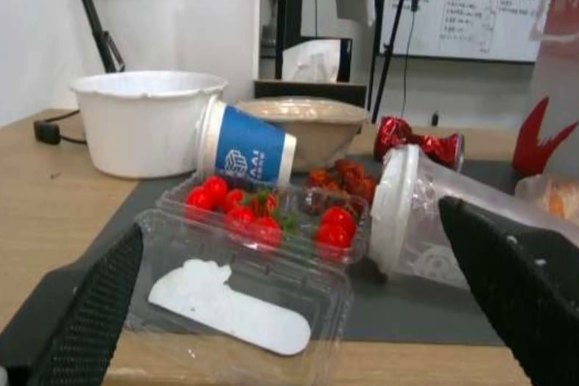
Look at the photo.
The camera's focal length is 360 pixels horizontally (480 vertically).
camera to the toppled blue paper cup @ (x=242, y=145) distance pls 43.3cm.
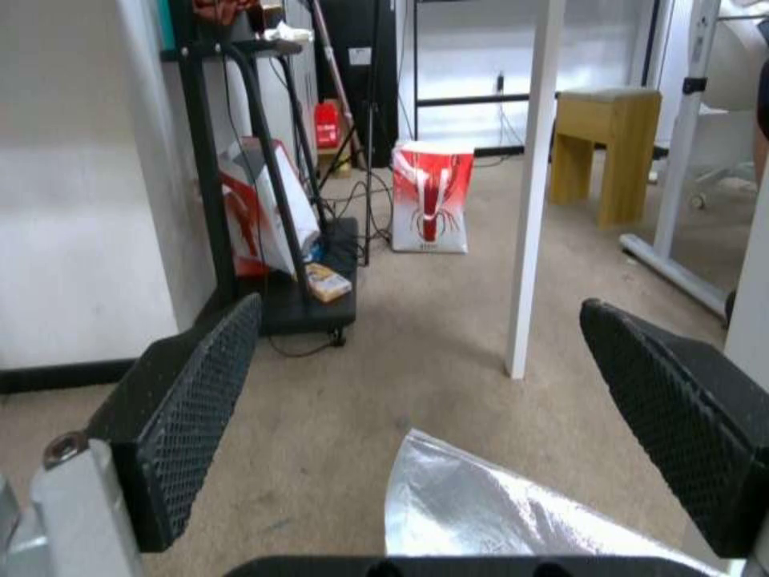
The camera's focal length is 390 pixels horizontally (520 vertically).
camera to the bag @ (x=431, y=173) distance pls 141.7cm.
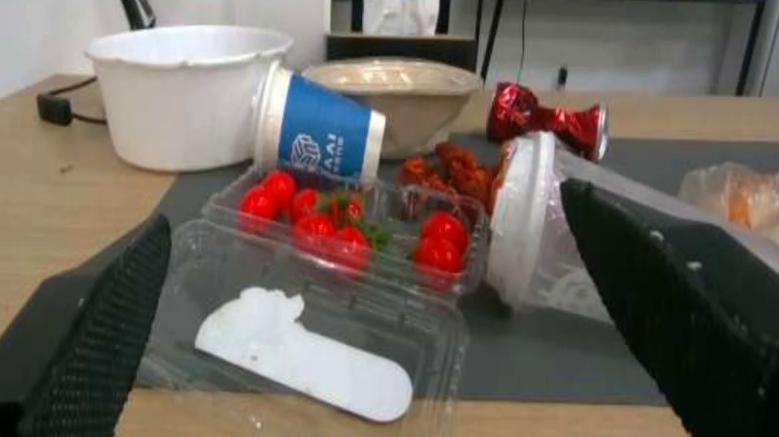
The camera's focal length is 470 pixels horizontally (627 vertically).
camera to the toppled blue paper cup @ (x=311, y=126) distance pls 42.9cm.
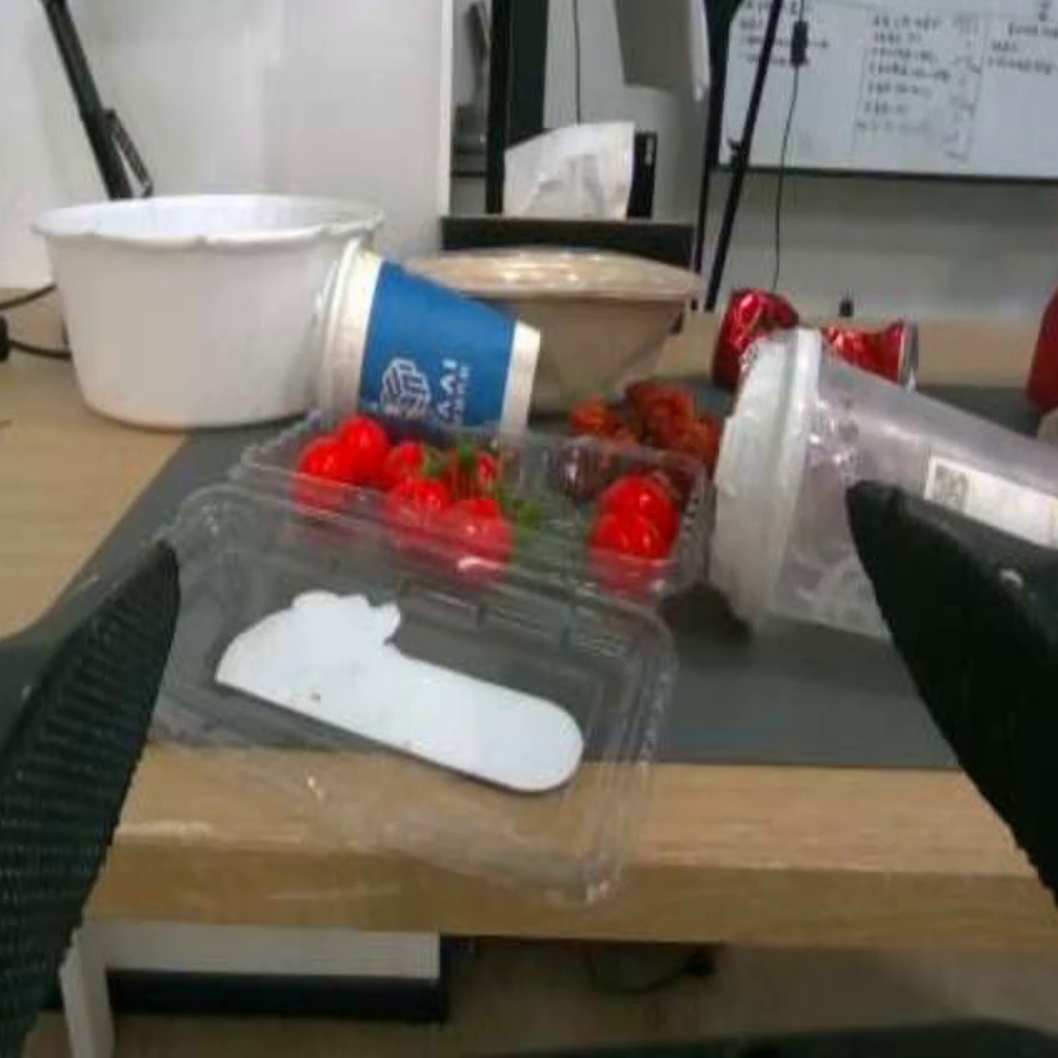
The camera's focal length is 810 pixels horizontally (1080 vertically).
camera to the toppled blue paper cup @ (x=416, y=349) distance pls 43.5cm.
